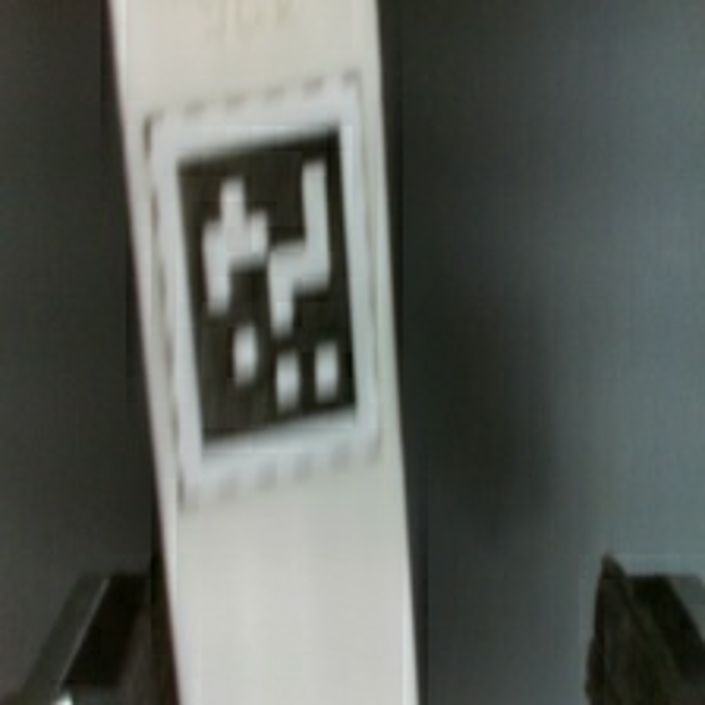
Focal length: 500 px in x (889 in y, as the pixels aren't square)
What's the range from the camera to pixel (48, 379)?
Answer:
10.7 centimetres
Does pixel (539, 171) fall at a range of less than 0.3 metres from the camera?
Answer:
Yes
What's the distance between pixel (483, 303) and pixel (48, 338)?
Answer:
9.3 centimetres
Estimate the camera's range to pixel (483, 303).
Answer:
11.0 centimetres
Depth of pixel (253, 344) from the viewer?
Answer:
7.5 centimetres
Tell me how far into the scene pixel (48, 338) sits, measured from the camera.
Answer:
10.6 centimetres
